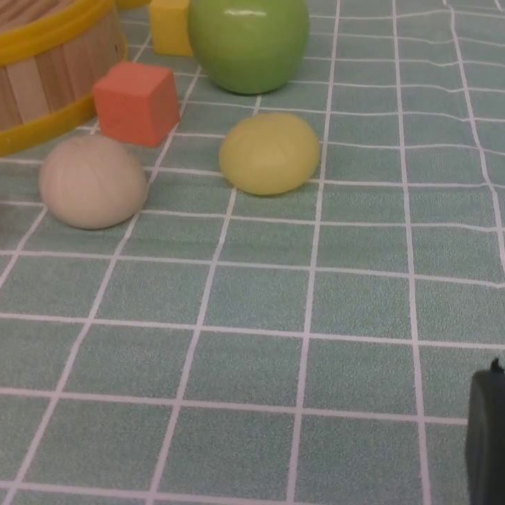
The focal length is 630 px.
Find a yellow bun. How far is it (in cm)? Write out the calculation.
Pixel: (270, 151)
Edge pixels: (219, 154), (320, 154)
Apparent size = 320 - 219 = 101 px
Actual size ≈ 5.3 cm
Depth = focal length · actual size / apparent size = 630 · 5.3 / 101 = 33.1 cm
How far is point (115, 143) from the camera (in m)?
0.322
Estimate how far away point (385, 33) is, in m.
0.480
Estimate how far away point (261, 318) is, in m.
0.271
